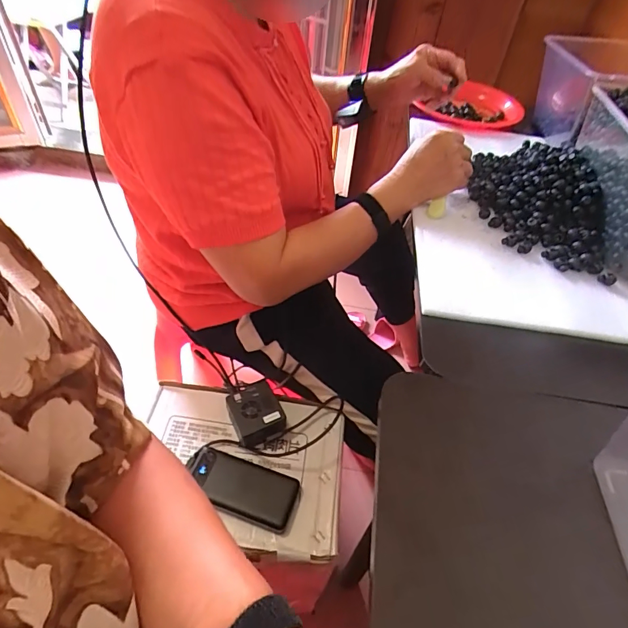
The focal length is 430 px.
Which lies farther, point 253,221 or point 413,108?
point 413,108

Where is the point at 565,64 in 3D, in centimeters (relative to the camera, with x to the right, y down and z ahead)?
(49.1, -48.6, 83.2)

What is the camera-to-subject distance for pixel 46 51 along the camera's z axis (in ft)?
7.337

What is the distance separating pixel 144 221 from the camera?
1.973 feet

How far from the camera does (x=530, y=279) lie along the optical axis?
52.9 centimetres

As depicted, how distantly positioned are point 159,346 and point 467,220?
65.5cm

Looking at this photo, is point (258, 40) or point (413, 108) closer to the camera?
point (258, 40)

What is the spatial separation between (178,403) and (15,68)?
1714mm

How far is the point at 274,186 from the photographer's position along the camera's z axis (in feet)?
1.724

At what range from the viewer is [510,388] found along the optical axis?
433 mm

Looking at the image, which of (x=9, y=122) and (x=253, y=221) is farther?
(x=9, y=122)

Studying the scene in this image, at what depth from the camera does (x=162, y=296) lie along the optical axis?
700 millimetres

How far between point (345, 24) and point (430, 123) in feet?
2.624

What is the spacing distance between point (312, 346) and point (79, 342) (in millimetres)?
570

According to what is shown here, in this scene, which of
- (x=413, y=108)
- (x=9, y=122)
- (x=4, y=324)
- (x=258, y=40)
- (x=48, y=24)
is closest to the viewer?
(x=4, y=324)

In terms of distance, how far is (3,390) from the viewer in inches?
7.49

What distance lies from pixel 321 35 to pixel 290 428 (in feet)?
4.705

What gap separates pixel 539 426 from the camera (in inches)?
15.91

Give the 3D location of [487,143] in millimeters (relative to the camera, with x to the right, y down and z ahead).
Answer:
(316, -311, 775)

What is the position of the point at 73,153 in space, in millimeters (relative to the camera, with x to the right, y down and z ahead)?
(-1053, -701, 1865)

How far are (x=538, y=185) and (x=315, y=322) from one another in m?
0.414

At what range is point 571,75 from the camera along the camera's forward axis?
2.775 feet

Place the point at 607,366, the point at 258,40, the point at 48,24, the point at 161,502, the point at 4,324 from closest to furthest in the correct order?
the point at 4,324 → the point at 161,502 → the point at 607,366 → the point at 258,40 → the point at 48,24
